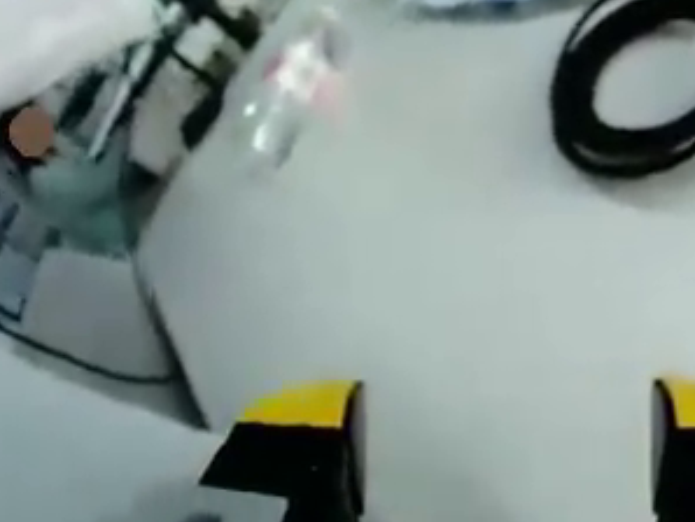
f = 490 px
Question: Give the 3D distance separating pixel (588, 406) and pixel (262, 145). (Unit: m) A rough figure will do. Digits only.
Answer: 0.33

Question: How far does pixel (262, 145) lie from the point of view of this shot, in m? A rough figure will do. Digits only.
Answer: 0.41

Question: Pixel (509, 75) vs pixel (311, 273): is the first one nearer the camera?
Answer: yes

Question: Please estimate how far pixel (509, 75) lies from pixel (311, 273). (Unit: m) A rough figure will do. Digits only.
Answer: 0.17

Question: Checking: how far is pixel (507, 199) from pixel (264, 87), in m? A rough figure will do. Digits only.
Answer: 0.26

